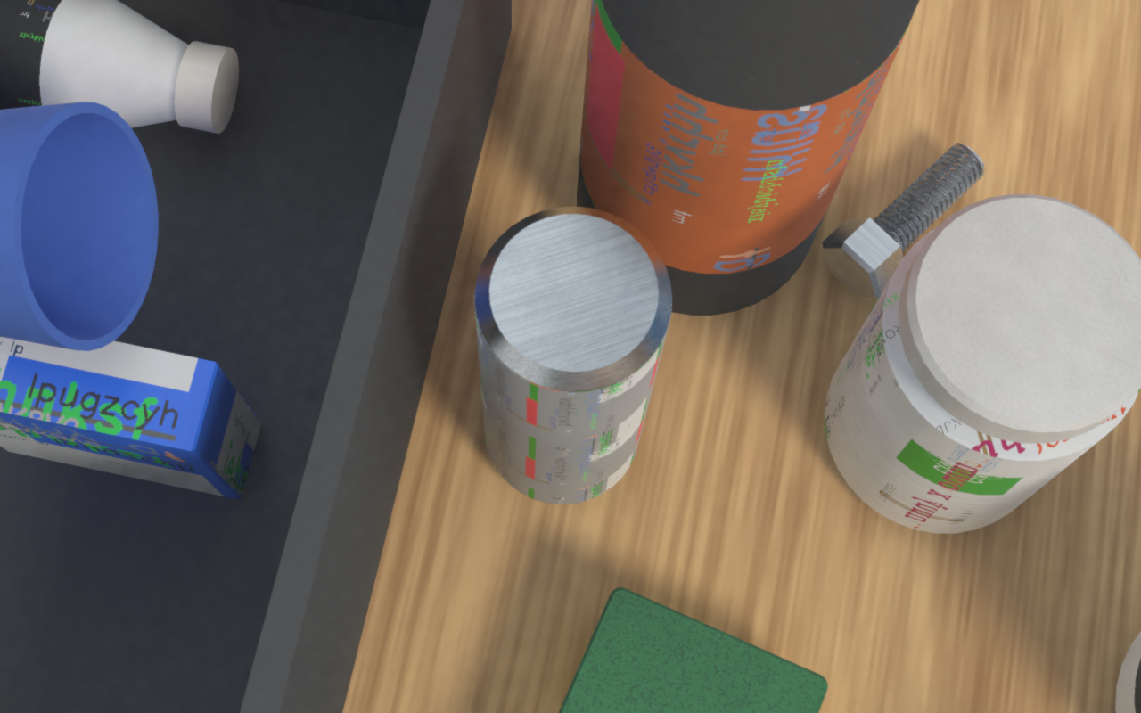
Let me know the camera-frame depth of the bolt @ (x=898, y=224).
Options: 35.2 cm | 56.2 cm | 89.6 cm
56.2 cm
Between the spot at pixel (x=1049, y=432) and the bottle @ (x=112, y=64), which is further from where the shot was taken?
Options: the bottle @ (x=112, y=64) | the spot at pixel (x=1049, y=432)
the bottle @ (x=112, y=64)
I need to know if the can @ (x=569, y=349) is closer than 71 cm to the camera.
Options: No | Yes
Yes
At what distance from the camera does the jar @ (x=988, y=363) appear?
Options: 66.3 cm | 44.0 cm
44.0 cm
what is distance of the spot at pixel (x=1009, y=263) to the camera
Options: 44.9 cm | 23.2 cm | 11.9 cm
44.9 cm
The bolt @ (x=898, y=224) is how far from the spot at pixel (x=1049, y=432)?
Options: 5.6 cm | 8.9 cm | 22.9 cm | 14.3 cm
14.3 cm
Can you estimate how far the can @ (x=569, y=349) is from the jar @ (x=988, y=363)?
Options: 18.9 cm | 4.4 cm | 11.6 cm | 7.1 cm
11.6 cm
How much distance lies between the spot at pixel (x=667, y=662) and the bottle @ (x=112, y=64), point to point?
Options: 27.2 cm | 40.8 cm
27.2 cm
